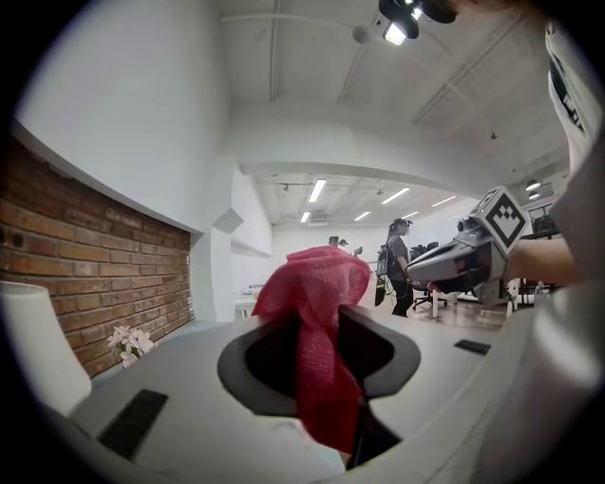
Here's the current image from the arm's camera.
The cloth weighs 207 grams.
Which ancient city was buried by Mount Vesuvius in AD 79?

Pompeii

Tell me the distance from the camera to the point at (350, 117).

5.0 ft

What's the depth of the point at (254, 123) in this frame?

4.2 ft

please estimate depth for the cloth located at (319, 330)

0.3 ft

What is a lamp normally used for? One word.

Lighting

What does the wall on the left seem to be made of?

The lower part of it seems to be made of brick.

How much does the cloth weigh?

207 grams

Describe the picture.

A fisheye view shows black gripper jaws holding a reddish-pink cloth over a pale surface, with flowers by a brick wall on the left and people in a bright white room behind.

